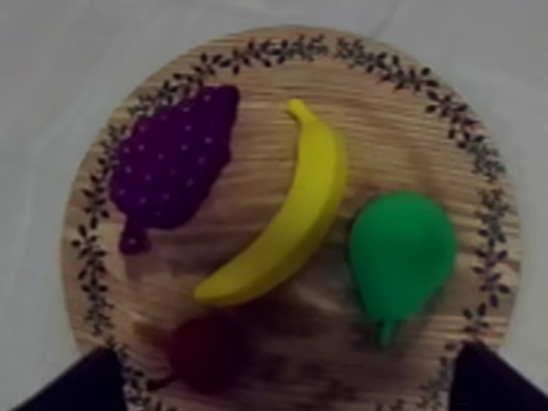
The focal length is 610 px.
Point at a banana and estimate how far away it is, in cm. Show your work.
Position in the image: (274, 256)
Edges: (240, 303), (328, 126)
Apparent size = √((328 − 240)² + (303 − 126)²) = 198 px
Physical size ≈ 12.4 cm
Distance from the camera = focal length × physical size / apparent size = 610 × 12.4 / 198 = 38.2 cm
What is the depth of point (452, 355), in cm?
36.9
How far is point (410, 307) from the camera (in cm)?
35.2
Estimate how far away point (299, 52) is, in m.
0.407
